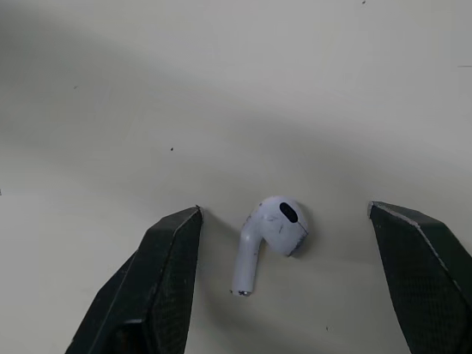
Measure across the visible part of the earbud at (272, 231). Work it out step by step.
Physical span ~ 2.8 cm
Endpoints: (234, 268), (298, 206)
Apparent span = sqrt((298 - 234)**2 + (268 - 206)**2) = 89 px
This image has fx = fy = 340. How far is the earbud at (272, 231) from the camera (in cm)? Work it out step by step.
Distance from the camera = focal length * physical span / apparent span = 340 * 2.8 / 89 = 10.7 cm
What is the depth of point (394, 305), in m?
0.087
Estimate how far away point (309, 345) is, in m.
0.101
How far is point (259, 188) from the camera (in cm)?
11.2
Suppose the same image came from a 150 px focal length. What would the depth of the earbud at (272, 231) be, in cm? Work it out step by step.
Distance from the camera = focal length * physical span / apparent span = 150 * 2.8 / 89 = 4.7 cm
